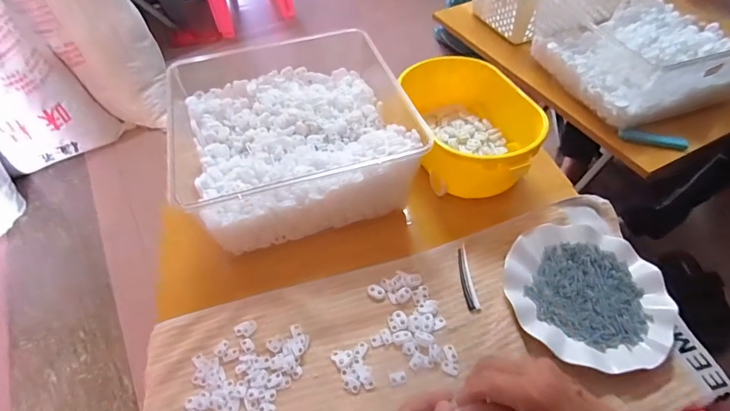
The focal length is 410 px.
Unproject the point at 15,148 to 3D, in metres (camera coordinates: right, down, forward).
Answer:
(-1.092, -0.178, 1.280)

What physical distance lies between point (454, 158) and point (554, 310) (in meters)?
0.22

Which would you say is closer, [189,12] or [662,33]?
[662,33]

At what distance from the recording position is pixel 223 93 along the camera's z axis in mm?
630

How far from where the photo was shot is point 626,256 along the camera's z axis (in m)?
0.51

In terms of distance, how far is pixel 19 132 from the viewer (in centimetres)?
125.0

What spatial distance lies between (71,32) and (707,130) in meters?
1.68

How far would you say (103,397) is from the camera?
91.3 centimetres

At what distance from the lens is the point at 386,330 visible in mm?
475

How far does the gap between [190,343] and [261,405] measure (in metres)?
0.11

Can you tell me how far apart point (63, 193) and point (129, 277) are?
0.44 metres

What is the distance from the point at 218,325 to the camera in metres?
0.48

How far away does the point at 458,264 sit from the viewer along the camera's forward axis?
0.52 m

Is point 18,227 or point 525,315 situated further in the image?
point 18,227

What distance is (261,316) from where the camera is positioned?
1.592ft

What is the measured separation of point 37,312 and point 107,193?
40.6cm

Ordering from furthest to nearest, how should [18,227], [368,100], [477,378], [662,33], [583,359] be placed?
[18,227] → [662,33] → [368,100] → [583,359] → [477,378]

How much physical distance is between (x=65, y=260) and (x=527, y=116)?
124.1cm

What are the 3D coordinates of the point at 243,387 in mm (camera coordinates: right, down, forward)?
(-130, 195, 439)

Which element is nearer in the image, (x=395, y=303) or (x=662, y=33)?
(x=395, y=303)

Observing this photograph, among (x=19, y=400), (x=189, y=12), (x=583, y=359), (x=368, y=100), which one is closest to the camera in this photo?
(x=583, y=359)

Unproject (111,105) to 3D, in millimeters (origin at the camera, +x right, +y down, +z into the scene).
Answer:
(-887, -350, 1434)

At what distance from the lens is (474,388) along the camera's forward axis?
1.134 ft
